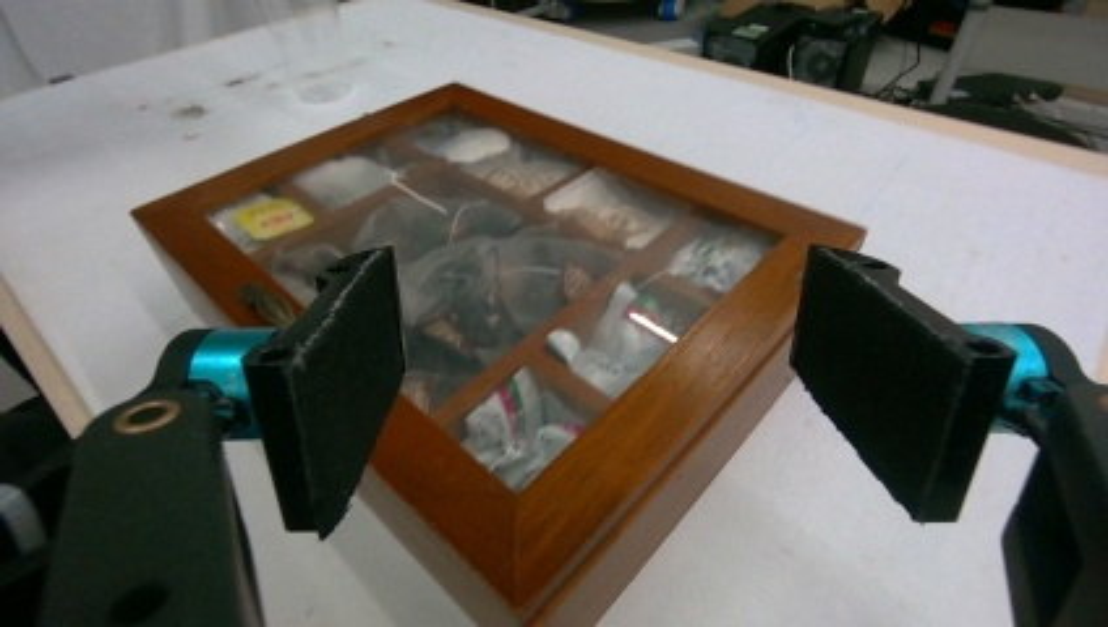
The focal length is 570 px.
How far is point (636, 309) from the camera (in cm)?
21.5
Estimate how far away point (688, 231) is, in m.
0.243
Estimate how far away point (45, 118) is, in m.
0.490
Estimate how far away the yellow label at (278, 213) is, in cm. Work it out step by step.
Actual size ≈ 2.8 cm
Opposite edges: (241, 226), (300, 207)
Size in the image = √((300 − 241)² + (226 − 207)²) = 62 px
Distance from the camera = focal length × actual size ÷ size in the image = 570 × 2.8 ÷ 62 = 25.7 cm
